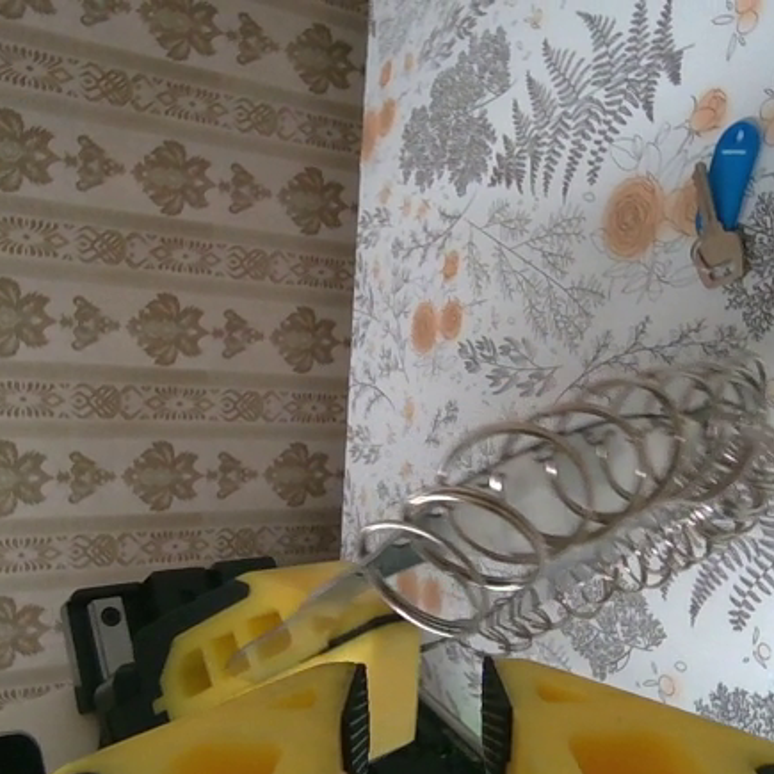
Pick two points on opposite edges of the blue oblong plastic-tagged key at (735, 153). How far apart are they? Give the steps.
Actual span ≈ 3.9 cm
Opposite edges: (718, 215), (745, 119)
Span in the image = √((745 - 718)² + (215 - 119)²) = 100 px
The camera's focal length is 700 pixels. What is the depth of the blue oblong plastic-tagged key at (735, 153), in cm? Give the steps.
Distance from the camera = focal length · actual span / span in the image = 700 · 3.9 / 100 = 27.3 cm
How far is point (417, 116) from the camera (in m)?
0.546
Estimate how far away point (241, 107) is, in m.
0.671
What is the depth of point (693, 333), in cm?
30.9
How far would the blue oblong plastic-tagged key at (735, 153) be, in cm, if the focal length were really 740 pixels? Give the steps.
Distance from the camera = focal length · actual span / span in the image = 740 · 3.9 / 100 = 28.9 cm
